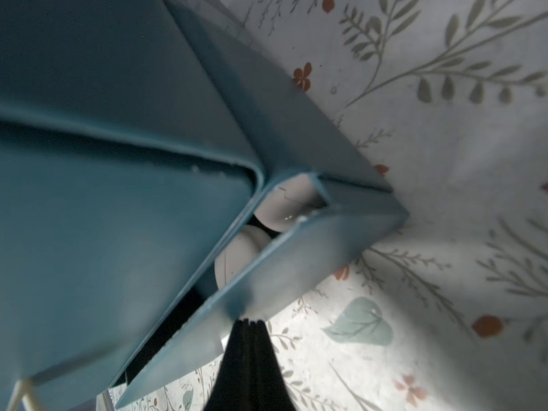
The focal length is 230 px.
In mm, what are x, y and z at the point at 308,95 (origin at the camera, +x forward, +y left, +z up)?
(132, -19, 58)

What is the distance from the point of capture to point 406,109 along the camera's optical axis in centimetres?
10.0

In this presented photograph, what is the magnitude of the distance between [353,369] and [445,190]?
84mm

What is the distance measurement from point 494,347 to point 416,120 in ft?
0.26

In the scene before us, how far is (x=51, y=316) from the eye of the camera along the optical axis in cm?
4.3

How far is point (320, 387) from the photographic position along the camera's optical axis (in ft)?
0.41

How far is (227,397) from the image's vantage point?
0.06 m

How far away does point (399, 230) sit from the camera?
0.10 metres

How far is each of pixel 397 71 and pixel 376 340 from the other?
0.358 ft

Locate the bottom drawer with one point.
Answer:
(288, 263)

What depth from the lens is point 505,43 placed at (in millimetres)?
82

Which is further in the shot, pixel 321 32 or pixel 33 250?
pixel 321 32

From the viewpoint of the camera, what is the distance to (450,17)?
9.1 centimetres

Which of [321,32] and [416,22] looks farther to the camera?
[321,32]

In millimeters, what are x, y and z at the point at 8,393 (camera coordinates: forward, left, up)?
(61, 79, -52)

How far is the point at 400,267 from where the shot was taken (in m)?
0.10

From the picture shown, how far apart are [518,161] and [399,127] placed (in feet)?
0.12

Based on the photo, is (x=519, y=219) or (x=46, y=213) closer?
(x=46, y=213)
